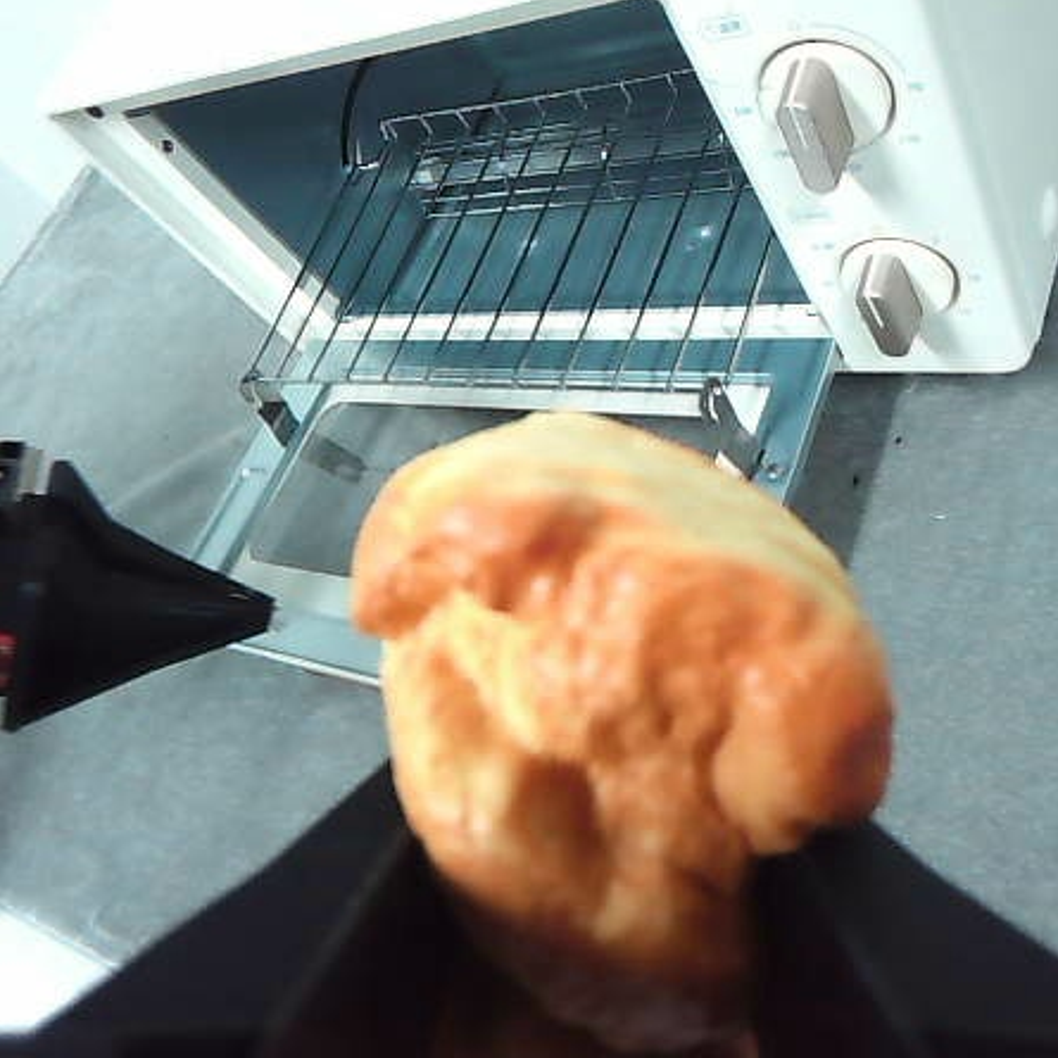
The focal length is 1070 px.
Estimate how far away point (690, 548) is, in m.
0.084
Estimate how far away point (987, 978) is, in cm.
7.0
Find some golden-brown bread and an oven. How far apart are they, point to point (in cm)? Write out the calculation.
Golden-brown bread: pixel (616, 676), depth ~ 7.9 cm
Oven: pixel (947, 13), depth ~ 26.5 cm
Difference in the image plane ~ 15.6 cm
Depth difference = 26.5 - 7.9 = 18.6 cm
Distance = sqrt(difference in the image plane**2 + depth difference**2) = sqrt(15.6**2 + 18.6**2) = 24.3 cm
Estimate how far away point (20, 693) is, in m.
0.356
